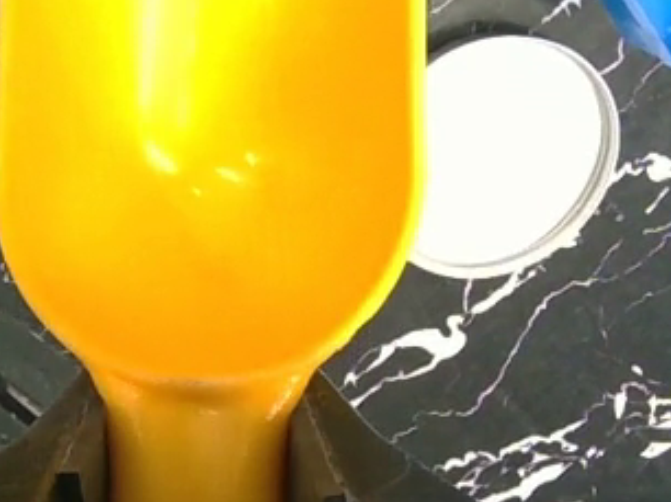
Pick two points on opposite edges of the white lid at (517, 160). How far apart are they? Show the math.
True span ≈ 8.2 cm
Edges: (508, 273), (528, 37)
Span in the image = √((528 - 508)² + (273 - 37)²) = 237 px
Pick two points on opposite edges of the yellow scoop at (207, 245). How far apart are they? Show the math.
True span ≈ 5.3 cm
Edges: (3, 245), (406, 245)
Span in the image = 406 - 3 = 403 px
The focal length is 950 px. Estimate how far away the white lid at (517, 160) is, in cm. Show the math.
Distance = focal length × true span / span in the image = 950 × 8.2 / 237 = 32.9 cm
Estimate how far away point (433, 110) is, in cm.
30.8
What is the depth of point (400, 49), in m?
0.131
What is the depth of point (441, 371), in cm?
36.4
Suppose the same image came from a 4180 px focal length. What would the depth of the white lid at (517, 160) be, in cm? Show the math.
Distance = focal length × true span / span in the image = 4180 × 8.2 / 237 = 144.6 cm
